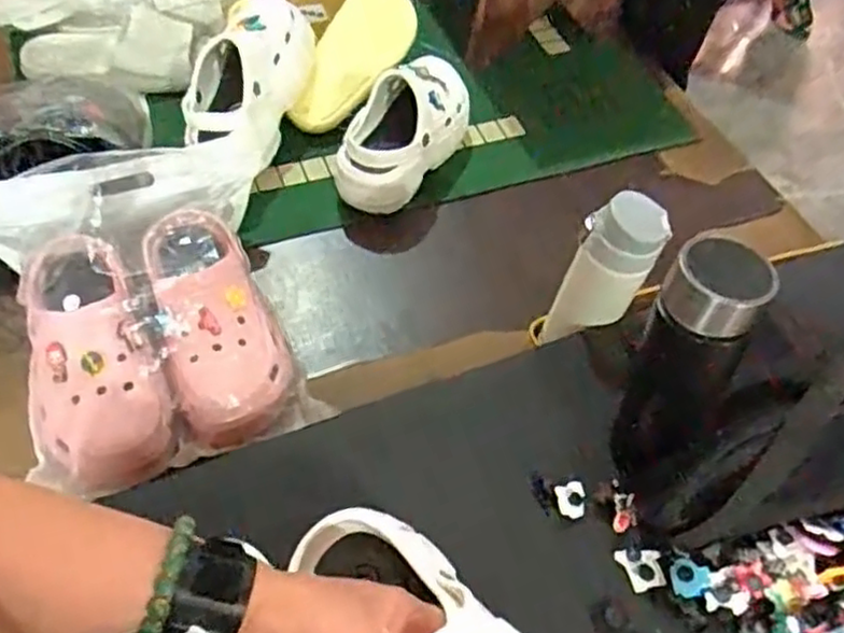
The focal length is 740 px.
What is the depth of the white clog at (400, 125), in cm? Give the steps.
Opposite edges: (451, 64), (356, 210)
True size ≈ 21.7 cm
Size in pixels = √((451 − 356)² + (210 − 64)²) = 174 px
Depth = focal length × true size / size in pixels = 740 × 21.7 / 174 = 92.3 cm
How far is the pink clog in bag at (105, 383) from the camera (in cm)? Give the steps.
Opposite edges: (83, 234), (97, 497)
True size ≈ 23.9 cm
Size in pixels = √((97 − 83)² + (497 − 234)²) = 263 px
Depth = focal length × true size / size in pixels = 740 × 23.9 / 263 = 67.2 cm
